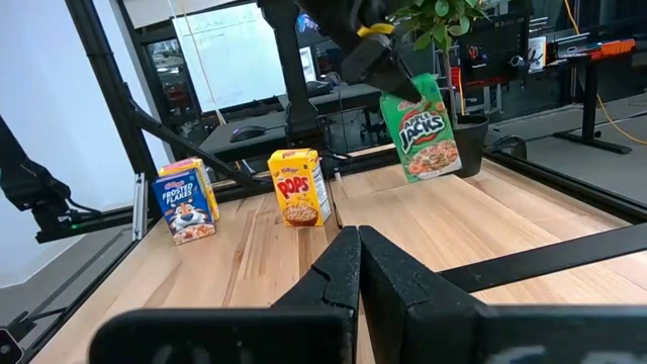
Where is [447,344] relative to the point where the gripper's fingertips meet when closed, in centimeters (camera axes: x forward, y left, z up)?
(-6.5, -0.5, -0.3)

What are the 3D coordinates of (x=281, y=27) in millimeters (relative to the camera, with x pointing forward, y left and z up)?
(626, 98, 295)

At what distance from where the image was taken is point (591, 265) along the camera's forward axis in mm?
318

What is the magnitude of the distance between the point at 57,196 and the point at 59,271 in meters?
2.294

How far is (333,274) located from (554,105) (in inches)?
225.59

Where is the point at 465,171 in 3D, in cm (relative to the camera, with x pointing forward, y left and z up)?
(61.8, -24.8, 2.1)

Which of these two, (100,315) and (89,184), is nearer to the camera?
(100,315)

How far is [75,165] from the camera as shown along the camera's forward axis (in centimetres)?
292.3

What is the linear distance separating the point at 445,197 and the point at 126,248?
1.915 ft

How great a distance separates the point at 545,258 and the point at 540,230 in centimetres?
4.1

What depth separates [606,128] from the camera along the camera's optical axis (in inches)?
137.72

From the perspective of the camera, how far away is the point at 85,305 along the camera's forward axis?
1.526 ft

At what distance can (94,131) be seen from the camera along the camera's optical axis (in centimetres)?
302.2

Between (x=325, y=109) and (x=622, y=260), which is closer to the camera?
(x=622, y=260)

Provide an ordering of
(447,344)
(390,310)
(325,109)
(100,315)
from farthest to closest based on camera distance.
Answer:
(325,109), (100,315), (390,310), (447,344)

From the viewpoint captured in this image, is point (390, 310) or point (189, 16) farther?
point (189, 16)

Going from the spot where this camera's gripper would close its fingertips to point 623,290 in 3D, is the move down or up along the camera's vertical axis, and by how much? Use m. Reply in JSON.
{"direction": "down", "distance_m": 0.076}

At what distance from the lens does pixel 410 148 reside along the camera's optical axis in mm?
455

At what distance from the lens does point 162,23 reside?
3.447 metres

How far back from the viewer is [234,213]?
0.681 m

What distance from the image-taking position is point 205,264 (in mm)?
509

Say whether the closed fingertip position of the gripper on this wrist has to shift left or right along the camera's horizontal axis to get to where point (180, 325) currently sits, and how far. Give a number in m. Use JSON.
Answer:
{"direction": "left", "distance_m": 0.027}

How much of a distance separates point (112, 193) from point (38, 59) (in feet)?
4.105

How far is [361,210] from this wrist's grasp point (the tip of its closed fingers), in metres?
0.369

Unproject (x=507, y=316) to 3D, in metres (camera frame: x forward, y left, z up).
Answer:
(0.035, -0.019, -0.014)

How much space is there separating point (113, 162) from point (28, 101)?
772mm

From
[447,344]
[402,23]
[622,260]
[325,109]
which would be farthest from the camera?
[325,109]
